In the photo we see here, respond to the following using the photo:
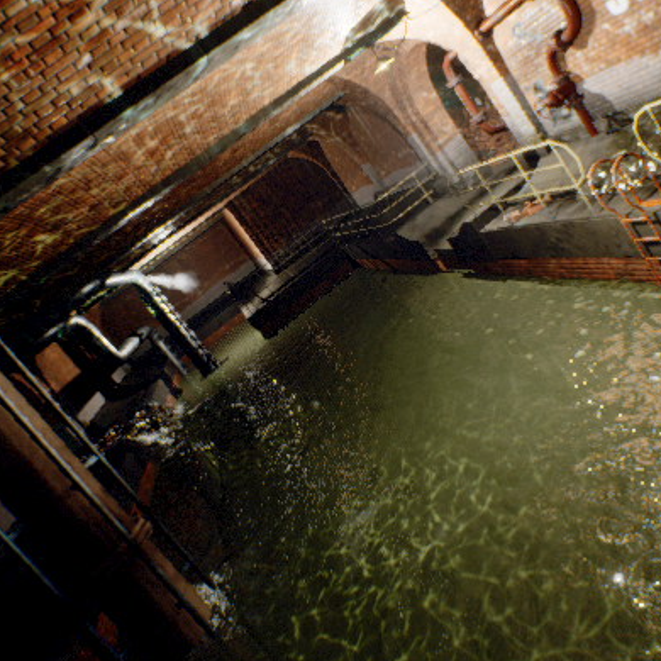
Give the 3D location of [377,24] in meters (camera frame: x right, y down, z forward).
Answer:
(0.88, -5.77, 9.76)

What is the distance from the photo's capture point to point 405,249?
1582 centimetres

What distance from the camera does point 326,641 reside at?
39.8 feet

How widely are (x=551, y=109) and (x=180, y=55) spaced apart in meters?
8.24

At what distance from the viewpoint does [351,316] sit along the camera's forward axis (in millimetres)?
23633

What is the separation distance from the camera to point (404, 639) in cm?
1115

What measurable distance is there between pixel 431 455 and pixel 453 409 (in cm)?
161

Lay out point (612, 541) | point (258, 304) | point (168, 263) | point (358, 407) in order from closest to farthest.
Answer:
point (612, 541), point (358, 407), point (258, 304), point (168, 263)

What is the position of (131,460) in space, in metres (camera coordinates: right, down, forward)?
(-5.37, 3.43, 14.81)

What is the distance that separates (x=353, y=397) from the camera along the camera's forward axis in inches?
880

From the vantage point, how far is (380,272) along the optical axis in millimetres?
19812

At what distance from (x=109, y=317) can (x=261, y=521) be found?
20102 millimetres

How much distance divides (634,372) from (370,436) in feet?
35.0

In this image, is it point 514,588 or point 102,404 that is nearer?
point 514,588

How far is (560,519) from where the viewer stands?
432 inches

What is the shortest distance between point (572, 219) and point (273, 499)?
14.4m

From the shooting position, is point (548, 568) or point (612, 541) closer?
point (612, 541)

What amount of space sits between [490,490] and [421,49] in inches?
433

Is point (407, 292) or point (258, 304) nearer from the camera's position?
point (407, 292)

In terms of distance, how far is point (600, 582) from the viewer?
31.1 feet

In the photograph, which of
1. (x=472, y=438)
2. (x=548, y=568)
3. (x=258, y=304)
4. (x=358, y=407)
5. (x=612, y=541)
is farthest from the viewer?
(x=258, y=304)

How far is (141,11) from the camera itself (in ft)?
12.8

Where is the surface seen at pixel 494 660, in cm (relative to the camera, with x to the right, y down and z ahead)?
(275, 551, 973)
